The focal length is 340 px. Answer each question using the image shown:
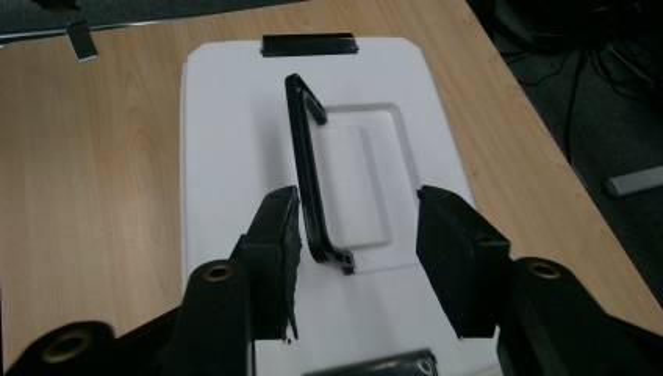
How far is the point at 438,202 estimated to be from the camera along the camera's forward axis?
3.49 inches

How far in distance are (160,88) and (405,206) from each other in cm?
31.7

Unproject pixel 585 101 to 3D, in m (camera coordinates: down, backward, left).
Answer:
(-0.349, -1.362, -1.029)

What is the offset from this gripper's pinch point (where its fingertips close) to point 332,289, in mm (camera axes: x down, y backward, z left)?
(48, -72, 8)

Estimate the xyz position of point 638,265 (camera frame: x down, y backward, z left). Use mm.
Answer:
(255, -1105, -1008)

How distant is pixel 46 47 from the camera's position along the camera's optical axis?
381mm

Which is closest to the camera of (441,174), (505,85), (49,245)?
(441,174)

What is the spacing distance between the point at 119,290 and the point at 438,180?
28.6 centimetres

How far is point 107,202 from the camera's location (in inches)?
12.89

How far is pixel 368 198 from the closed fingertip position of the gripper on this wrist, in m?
0.099

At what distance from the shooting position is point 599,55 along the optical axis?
1.466m

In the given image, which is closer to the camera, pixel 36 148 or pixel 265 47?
pixel 265 47

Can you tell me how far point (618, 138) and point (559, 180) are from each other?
4.079ft

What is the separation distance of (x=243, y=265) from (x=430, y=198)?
0.052m

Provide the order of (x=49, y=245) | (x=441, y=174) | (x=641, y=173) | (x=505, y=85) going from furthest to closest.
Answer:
(x=641, y=173) → (x=505, y=85) → (x=49, y=245) → (x=441, y=174)

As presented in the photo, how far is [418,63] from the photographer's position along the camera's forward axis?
0.256 metres

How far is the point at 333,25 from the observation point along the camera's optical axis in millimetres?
455

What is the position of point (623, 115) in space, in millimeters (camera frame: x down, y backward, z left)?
(-292, -1359, -1177)

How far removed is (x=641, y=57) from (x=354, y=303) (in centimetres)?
196.7

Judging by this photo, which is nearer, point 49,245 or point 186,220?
point 186,220

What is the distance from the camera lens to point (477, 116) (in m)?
0.430

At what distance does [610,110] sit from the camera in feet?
4.463

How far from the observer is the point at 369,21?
46.7cm

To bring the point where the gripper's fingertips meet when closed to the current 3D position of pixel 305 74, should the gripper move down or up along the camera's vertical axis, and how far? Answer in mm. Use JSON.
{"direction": "up", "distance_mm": 86}

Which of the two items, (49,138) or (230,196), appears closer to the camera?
(230,196)

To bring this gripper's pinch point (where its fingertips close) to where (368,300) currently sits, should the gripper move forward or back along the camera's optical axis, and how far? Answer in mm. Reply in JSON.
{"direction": "forward", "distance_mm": 73}
